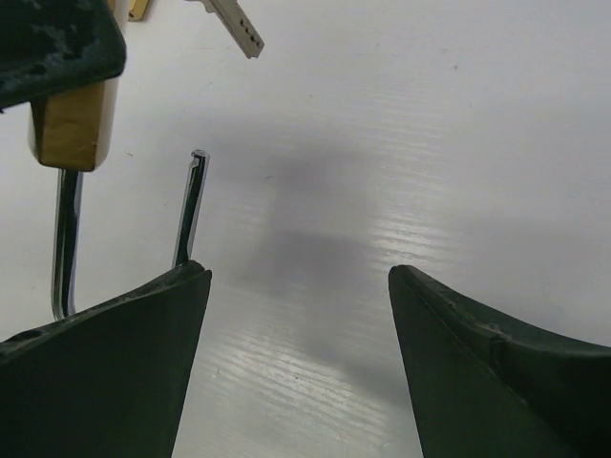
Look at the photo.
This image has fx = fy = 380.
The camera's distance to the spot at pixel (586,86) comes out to 0.180 m.
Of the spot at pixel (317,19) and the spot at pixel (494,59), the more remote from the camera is the spot at pixel (317,19).
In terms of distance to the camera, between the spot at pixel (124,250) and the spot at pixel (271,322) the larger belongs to the spot at pixel (124,250).
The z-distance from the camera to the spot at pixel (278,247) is 0.208 m.
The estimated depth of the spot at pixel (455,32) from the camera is 0.202 m.
